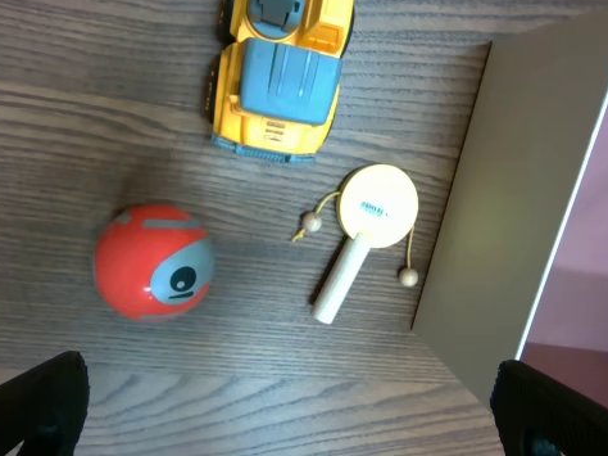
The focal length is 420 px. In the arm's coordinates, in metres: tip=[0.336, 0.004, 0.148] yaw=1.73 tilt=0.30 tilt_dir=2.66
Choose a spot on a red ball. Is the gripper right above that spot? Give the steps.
Red ball: at (153, 254)
Spot straight below the gripper: (243, 226)
Error right in the picture: about -0.044 m
Error up in the picture: about 0.000 m
Picture right, in the arm's axes = (cos(yaw), sin(yaw)) = (cos(1.73), sin(1.73)) = (-0.159, 0.987)
Picture up, in the arm's axes = (-sin(yaw), cos(yaw)) = (-0.987, -0.159)
Move = error right * picture right + error up * picture up = -0.044 * (-0.159, 0.987) + 0.000 * (-0.987, -0.159) = (0.007, -0.043) m
New position = tip + move = (0.336, 0.004) + (0.007, -0.043) = (0.343, -0.039) m
Distance to move = sqrt(0.007^2 + (-0.043)^2) = 0.044 m
Lined up (within 0.02 m)? 0.044 >= 0.02, so no
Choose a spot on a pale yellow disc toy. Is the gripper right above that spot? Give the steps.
Pale yellow disc toy: at (377, 204)
Spot straight below the gripper: (243, 226)
Error right in the picture: about 0.078 m
Error up in the picture: about 0.013 m
Picture right, in the arm's axes = (cos(yaw), sin(yaw)) = (cos(1.73), sin(1.73)) = (-0.159, 0.987)
Picture up, in the arm's axes = (-sin(yaw), cos(yaw)) = (-0.987, -0.159)
Move = error right * picture right + error up * picture up = 0.078 * (-0.159, 0.987) + 0.013 * (-0.987, -0.159) = (-0.025, 0.075) m
New position = tip + move = (0.336, 0.004) + (-0.025, 0.075) = (0.311, 0.079) m
Distance to move = sqrt((-0.025)^2 + 0.075^2) = 0.079 m
Lined up (within 0.02 m)? 0.079 >= 0.02, so no
